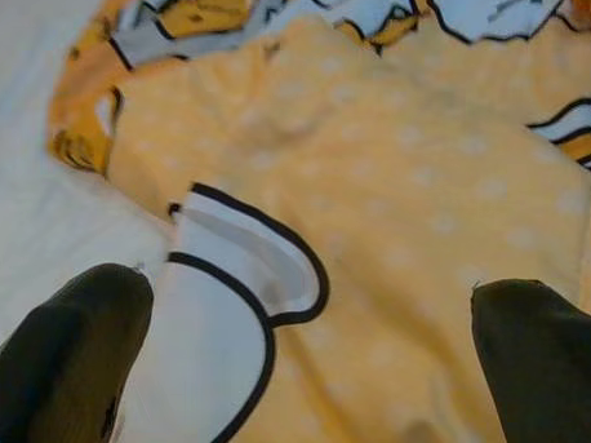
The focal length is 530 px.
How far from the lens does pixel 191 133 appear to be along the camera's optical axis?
33.5cm

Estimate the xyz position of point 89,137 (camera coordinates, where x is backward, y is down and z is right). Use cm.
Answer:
(-38.4, -6.2, -15.3)

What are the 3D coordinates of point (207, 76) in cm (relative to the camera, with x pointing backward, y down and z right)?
(-36.8, -10.1, -6.2)

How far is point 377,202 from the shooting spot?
9.56 inches

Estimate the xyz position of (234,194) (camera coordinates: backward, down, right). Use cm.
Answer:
(-27.7, -1.4, -3.3)

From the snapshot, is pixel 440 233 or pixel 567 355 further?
pixel 440 233

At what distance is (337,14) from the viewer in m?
0.443

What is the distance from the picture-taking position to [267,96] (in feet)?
0.995

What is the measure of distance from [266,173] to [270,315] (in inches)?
2.96

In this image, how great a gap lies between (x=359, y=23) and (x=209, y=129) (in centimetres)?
17.1

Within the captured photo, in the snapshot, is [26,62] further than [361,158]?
Yes

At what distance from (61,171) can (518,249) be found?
0.345 m

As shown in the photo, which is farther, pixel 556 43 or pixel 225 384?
pixel 556 43

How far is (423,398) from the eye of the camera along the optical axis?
0.203 meters

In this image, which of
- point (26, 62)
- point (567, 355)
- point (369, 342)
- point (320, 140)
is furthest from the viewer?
point (26, 62)

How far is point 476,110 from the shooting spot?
0.266 metres

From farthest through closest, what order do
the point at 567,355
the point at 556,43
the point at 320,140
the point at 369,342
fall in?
the point at 556,43, the point at 320,140, the point at 369,342, the point at 567,355

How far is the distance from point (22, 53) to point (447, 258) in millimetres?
549

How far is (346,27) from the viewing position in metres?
0.424

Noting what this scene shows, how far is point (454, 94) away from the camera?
0.281m

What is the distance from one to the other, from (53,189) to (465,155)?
1.010 ft

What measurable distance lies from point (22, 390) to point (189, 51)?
44.1cm

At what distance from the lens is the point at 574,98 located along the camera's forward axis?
31.2 centimetres
